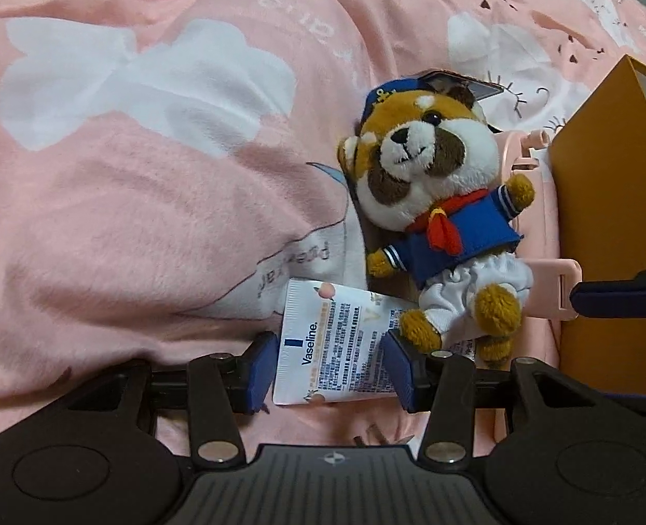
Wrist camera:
Length of the straight line joining the surface at <80, 150> and the surface at <629, 320>?
Answer:
26.5cm
What's the depth to the surface at <601, 332>?
Answer:
19.1cm
Estimate the distance from the camera to the surface at <173, 281>.
Answer:
10.0cm
Please report the distance between the lens and the surface at <80, 150>.
Answer:
10.2cm
is the surface at <561, 414> behind the surface at <629, 320> depth-wise
Answer:
no
For this image, determine the depth of the surface at <156, 366>.
Answer:
9.9cm
Depth reading at the surface at <547, 15>?
Answer:
35.4cm
What's the length of the vector from the surface at <156, 366> to the surface at <173, 281>?
Answer:
2.4cm
